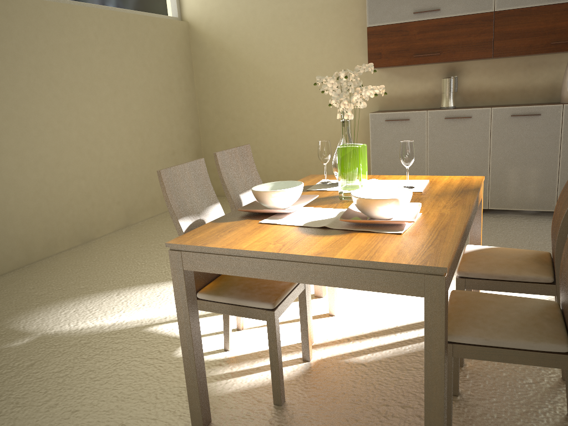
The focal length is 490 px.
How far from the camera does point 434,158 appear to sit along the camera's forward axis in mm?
4881

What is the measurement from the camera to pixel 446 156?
4827mm

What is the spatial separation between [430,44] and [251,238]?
3626mm

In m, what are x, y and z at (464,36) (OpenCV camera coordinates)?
(1.65, -1.61, 4.50)

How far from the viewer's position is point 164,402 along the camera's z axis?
7.17 feet

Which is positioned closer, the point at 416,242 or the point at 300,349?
the point at 416,242

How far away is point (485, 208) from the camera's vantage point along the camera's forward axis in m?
4.79

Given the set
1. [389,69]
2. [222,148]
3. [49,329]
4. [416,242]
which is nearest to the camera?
[416,242]

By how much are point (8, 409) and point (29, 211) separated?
2393 millimetres

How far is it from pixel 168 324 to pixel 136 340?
0.74 ft

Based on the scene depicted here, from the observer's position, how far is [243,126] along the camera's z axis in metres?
6.11

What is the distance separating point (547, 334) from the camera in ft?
5.25

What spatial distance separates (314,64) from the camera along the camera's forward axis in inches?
217

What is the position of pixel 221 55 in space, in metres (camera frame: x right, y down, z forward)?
(-0.77, -1.92, 6.00)

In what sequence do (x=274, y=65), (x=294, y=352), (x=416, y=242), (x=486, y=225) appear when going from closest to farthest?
(x=416, y=242) < (x=294, y=352) < (x=486, y=225) < (x=274, y=65)

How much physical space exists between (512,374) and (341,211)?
1081mm

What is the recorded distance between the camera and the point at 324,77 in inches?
85.0

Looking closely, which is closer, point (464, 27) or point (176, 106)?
point (464, 27)

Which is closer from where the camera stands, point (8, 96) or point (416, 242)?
point (416, 242)

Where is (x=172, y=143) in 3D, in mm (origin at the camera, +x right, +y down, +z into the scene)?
(-1335, -836, 5907)

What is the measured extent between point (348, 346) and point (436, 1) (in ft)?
11.4

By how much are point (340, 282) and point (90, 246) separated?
147 inches

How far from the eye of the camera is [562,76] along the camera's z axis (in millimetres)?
4538
